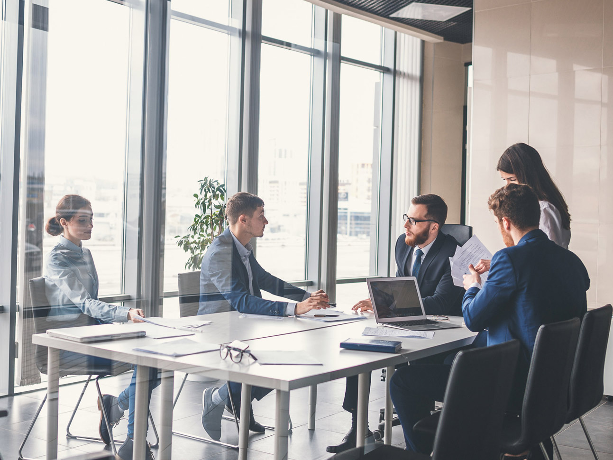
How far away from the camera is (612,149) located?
18.8ft

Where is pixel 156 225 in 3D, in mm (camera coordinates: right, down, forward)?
(-1044, -31, 4812)

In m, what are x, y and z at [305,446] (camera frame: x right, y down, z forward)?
(-0.01, 1.19, 3.86)

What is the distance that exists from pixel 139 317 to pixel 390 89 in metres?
4.98

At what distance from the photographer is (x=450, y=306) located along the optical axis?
3924 millimetres

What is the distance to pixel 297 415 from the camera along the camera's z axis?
14.7 feet

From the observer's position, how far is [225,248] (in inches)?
146

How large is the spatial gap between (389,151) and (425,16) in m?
1.44

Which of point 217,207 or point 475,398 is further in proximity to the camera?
point 217,207

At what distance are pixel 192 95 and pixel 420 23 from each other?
319 cm

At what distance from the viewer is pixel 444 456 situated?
2.07m

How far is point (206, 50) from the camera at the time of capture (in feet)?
17.8

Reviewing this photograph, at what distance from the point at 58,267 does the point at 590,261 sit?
14.1ft

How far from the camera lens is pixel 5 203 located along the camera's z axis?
2.76 m

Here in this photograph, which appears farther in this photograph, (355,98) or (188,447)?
(355,98)

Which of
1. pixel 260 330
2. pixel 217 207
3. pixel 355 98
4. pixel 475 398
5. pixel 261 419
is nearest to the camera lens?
pixel 475 398

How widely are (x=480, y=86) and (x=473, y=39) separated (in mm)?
433

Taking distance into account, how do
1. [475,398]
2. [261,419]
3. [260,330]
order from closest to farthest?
1. [475,398]
2. [260,330]
3. [261,419]

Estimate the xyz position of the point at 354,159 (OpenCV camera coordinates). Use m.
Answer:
(0.48, -0.71, 7.19)

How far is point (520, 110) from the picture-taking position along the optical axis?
612 cm

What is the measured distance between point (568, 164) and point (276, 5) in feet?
9.16

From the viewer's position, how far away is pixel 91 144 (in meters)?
3.88

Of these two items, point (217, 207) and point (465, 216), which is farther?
point (465, 216)
